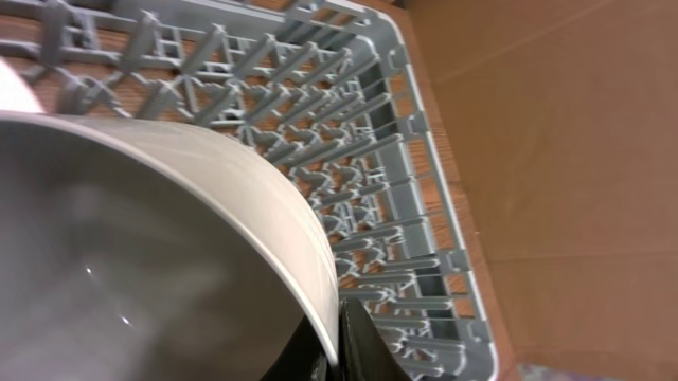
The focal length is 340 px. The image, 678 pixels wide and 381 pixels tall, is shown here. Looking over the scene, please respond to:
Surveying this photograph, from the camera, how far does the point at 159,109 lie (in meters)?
0.25

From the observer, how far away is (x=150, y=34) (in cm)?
24.7

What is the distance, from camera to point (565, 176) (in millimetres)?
559

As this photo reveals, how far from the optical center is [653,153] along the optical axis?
47.8 cm

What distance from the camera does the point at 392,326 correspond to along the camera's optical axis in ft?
1.38

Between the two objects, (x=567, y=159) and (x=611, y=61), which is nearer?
(x=611, y=61)

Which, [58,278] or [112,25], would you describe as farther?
[112,25]

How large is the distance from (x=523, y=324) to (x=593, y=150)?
346 mm

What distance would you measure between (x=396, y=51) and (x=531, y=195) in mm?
361

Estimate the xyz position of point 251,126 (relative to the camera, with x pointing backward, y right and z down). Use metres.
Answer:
(-0.362, -0.089, -0.066)

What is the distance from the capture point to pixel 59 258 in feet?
0.40

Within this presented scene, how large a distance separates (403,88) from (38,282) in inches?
16.43

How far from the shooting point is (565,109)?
0.54 meters

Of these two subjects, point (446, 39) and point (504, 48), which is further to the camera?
point (446, 39)

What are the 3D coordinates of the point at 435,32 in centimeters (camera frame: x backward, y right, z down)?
(-66.0, 19.2, -30.3)

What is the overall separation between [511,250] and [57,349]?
0.68 m

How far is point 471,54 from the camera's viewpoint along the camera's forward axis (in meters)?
0.62

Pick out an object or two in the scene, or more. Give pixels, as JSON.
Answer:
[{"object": "grey-green bowl", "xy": [159, 243]}]
